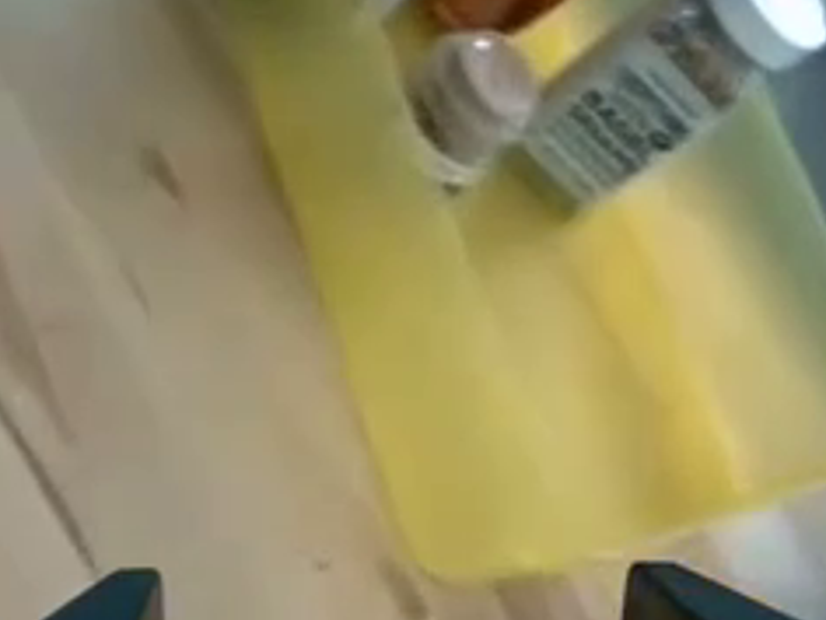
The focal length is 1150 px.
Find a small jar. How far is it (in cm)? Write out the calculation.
Location: (477, 92)
Edge pixels: (425, 62), (510, 146)
Size in the image = √((510 - 425)² + (146 - 62)²) = 120 px
Actual size ≈ 3.6 cm
Depth = focal length · actual size / size in the image = 1150 · 3.6 / 120 = 34.5 cm
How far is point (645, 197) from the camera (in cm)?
47.1
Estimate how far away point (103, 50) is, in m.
0.347
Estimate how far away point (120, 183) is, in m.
0.333
